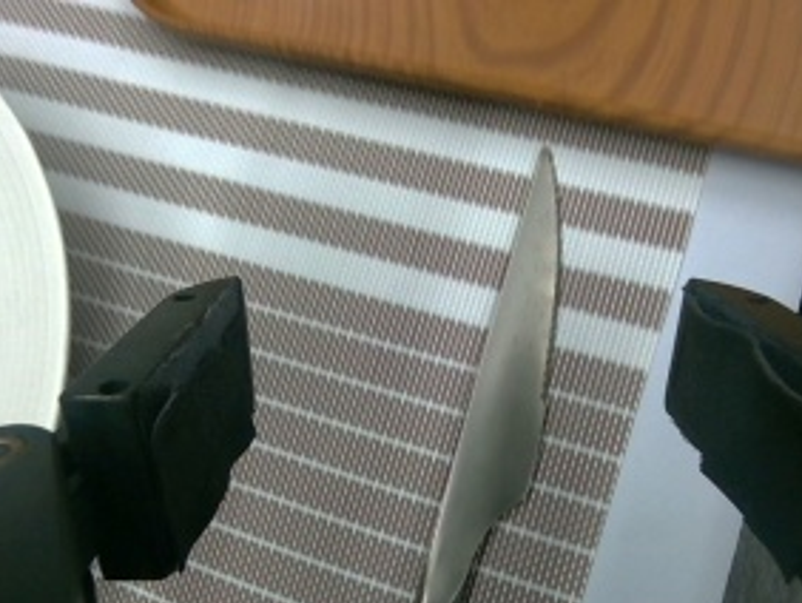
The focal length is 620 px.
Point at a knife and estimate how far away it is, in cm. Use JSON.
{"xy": [493, 428], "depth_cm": 16.2}
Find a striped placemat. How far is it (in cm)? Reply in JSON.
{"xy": [314, 285], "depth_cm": 17.8}
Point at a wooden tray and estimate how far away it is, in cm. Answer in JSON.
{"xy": [612, 72], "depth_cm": 16.9}
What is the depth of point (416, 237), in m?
0.175
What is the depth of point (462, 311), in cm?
17.1
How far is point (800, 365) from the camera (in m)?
0.078
